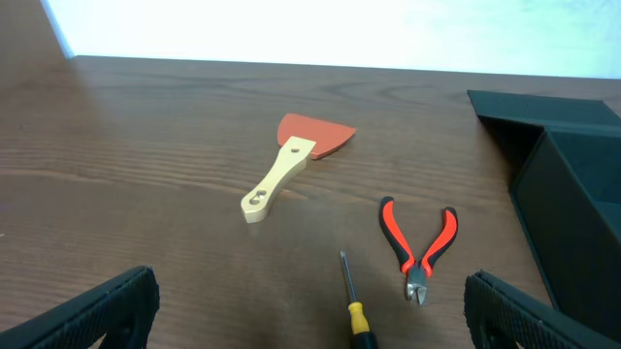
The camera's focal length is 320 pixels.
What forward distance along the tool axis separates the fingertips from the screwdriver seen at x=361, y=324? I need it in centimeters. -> 8.0 centimeters
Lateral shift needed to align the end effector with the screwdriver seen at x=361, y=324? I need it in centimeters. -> 3.5 centimeters right
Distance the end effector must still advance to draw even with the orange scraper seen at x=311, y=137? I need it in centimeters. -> 29.7 centimeters
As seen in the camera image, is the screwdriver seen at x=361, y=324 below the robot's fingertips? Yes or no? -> yes
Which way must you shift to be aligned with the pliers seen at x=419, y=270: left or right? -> right
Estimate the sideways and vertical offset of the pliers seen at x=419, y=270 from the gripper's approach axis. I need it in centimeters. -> 8.7 centimeters right, 10.8 centimeters down
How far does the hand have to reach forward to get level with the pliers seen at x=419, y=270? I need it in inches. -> 4.8 inches
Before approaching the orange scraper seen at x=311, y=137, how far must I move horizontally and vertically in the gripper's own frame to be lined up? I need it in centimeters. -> 0.1 centimeters left, 5.6 centimeters down
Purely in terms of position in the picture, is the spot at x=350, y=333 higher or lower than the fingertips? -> lower
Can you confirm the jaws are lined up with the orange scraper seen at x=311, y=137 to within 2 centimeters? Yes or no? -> no
